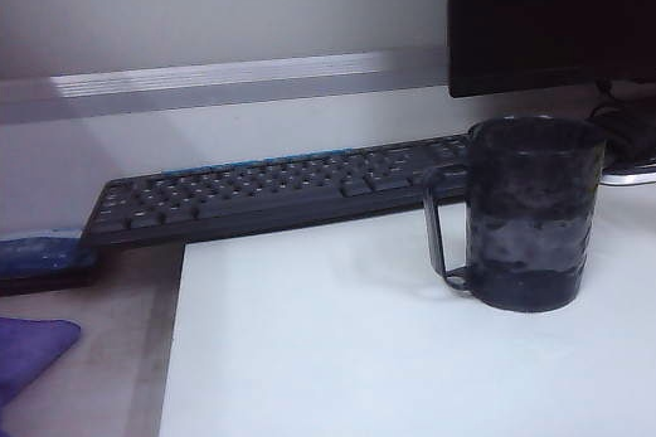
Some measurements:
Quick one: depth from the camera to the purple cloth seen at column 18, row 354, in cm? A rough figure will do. ~39 centimeters.
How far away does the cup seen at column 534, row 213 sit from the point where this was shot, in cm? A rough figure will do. ~31 centimeters.
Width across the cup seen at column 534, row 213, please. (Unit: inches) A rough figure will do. ~4 inches.
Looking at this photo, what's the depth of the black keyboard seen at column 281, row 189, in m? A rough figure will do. ~0.48 meters.
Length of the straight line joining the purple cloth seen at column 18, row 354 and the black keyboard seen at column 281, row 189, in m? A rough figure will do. ~0.22 meters.
